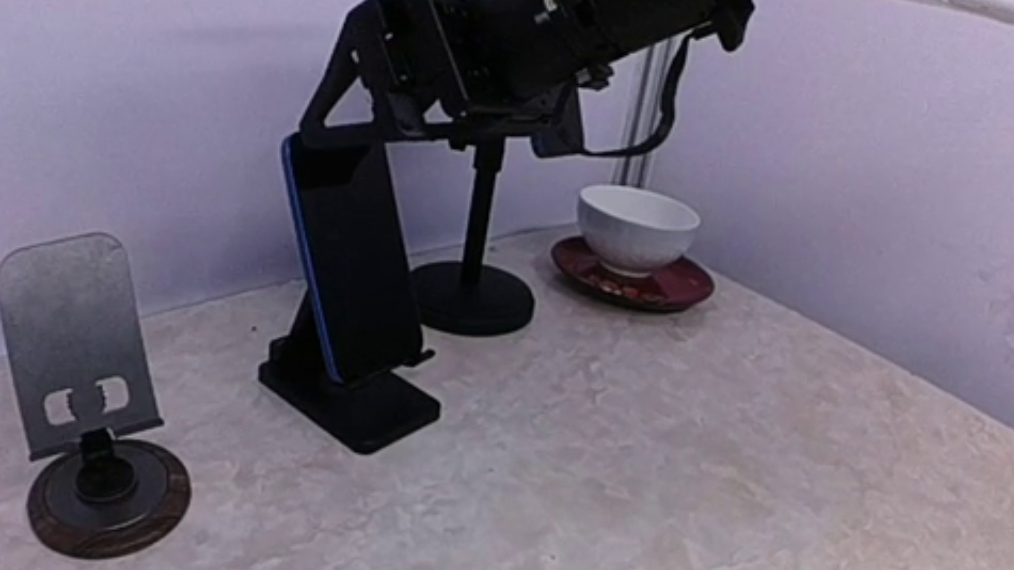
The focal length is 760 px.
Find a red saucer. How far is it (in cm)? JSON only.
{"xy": [679, 285], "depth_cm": 70.4}
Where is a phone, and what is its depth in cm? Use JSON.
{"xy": [349, 231], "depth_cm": 41.2}
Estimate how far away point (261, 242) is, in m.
0.602
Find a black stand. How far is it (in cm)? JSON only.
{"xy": [466, 297], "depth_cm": 60.3}
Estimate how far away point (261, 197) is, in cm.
58.0
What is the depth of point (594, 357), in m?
0.585
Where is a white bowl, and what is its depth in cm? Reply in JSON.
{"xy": [637, 231], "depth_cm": 66.4}
